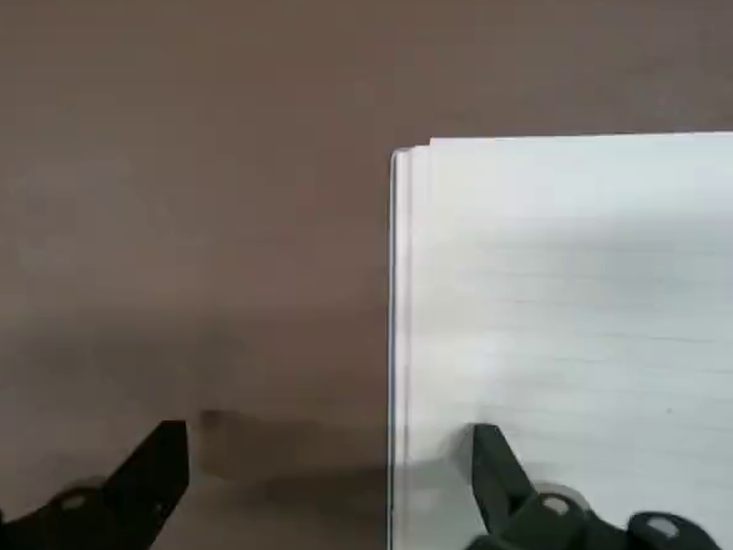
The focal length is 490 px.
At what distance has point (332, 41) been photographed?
15.0 centimetres

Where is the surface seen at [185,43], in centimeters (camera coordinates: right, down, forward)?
(-5.8, -7.5, 15.3)

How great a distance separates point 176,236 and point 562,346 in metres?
0.12

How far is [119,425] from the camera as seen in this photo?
15.9 centimetres

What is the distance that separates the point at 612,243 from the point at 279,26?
12.0 cm

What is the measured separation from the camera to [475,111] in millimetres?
147

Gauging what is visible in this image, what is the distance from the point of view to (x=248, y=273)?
154 millimetres

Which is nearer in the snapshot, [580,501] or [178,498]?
[580,501]

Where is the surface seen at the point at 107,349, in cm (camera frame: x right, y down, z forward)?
(-8.6, 2.5, 15.8)

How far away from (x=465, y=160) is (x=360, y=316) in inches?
2.23

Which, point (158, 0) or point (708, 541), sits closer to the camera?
point (708, 541)

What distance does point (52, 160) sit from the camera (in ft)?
0.52

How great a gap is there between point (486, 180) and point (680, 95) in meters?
0.06

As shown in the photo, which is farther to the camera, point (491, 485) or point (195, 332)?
point (195, 332)

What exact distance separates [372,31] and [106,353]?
0.14 m

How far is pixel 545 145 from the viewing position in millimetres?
139

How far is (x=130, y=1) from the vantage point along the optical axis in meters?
0.15

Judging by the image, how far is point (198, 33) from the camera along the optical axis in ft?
0.50

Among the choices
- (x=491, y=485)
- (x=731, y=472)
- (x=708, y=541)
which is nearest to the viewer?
(x=708, y=541)

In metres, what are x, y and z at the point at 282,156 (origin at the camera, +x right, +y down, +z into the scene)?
(-0.027, -0.037, 0.152)

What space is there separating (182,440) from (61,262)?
74 mm

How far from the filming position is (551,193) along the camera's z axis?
139 millimetres

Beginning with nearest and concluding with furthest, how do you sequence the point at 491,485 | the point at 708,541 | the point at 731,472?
the point at 708,541 < the point at 491,485 < the point at 731,472
